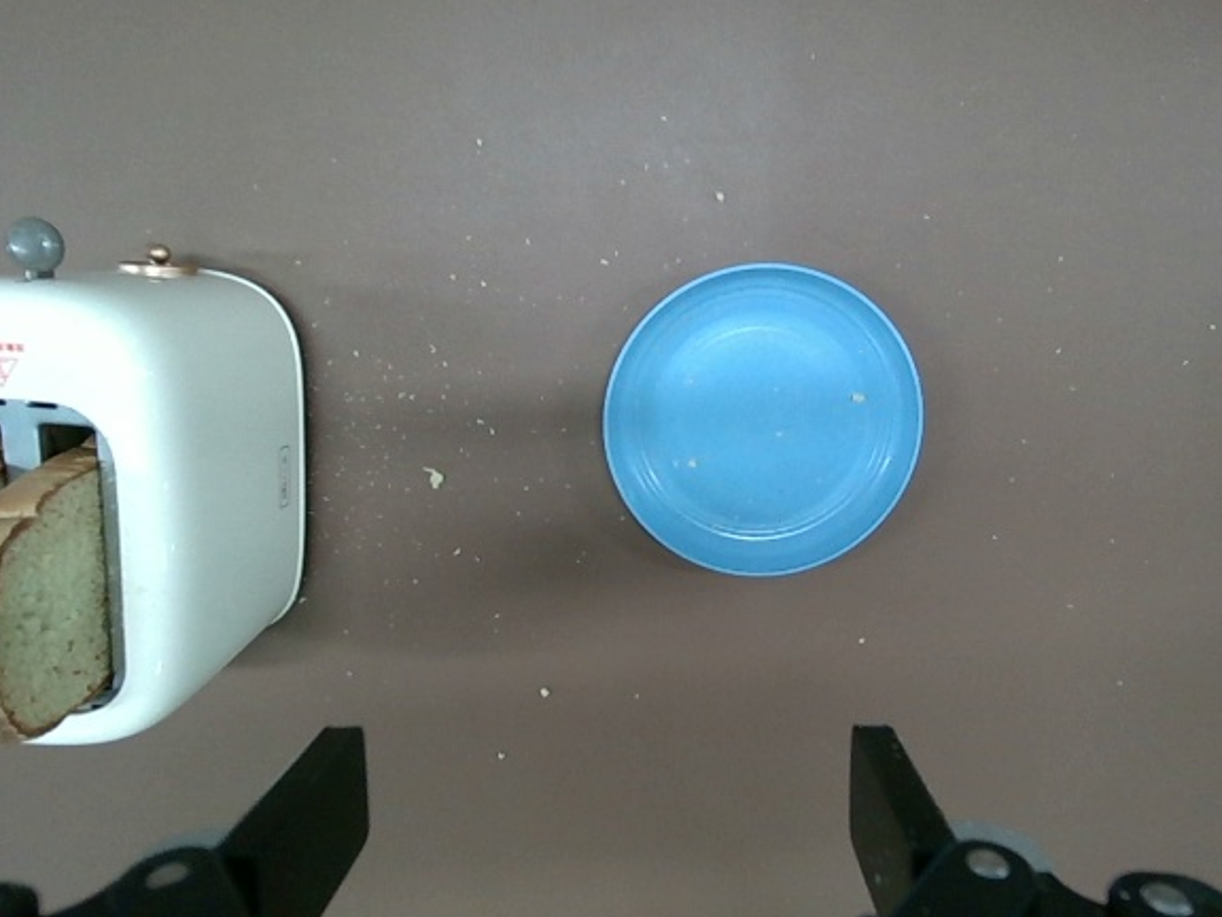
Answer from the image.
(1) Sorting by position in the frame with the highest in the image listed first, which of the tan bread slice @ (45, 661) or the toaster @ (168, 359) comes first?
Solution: the toaster
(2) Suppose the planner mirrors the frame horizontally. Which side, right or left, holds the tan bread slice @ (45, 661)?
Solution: right
